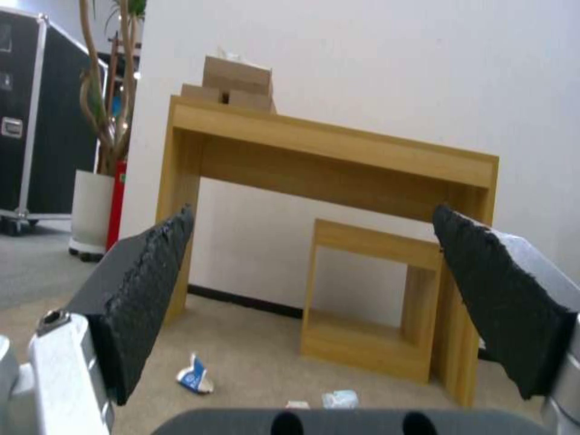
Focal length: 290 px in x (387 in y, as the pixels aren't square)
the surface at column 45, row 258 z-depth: 194 cm
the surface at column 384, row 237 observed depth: 132 cm
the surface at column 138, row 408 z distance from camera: 81 cm
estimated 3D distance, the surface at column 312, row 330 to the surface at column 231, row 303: 65 cm
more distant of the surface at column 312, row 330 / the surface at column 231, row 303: The surface at column 231, row 303
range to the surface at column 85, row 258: 206 cm
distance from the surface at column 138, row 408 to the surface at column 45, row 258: 167 cm
